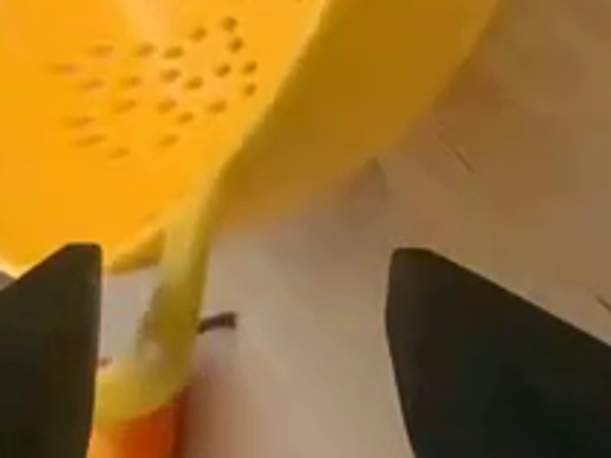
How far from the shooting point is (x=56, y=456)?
0.079m

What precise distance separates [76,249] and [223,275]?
0.123 meters

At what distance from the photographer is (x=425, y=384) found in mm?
105

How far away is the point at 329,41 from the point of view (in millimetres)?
103

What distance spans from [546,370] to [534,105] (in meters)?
0.090

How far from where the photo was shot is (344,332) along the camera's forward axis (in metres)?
0.193

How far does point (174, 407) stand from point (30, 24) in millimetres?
95

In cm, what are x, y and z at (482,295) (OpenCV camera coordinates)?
(1.7, 0.6, 9.6)

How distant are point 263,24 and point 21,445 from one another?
0.490 feet

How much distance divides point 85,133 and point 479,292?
0.115m

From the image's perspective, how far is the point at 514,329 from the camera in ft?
0.291

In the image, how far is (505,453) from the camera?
89mm

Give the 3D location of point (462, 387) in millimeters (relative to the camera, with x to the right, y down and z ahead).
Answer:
(15, 15, 97)

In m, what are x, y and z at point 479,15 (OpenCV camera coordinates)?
(0.024, -0.030, 0.132)

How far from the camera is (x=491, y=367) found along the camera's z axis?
0.090 meters

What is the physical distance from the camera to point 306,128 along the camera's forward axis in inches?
4.44

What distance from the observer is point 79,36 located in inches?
8.09
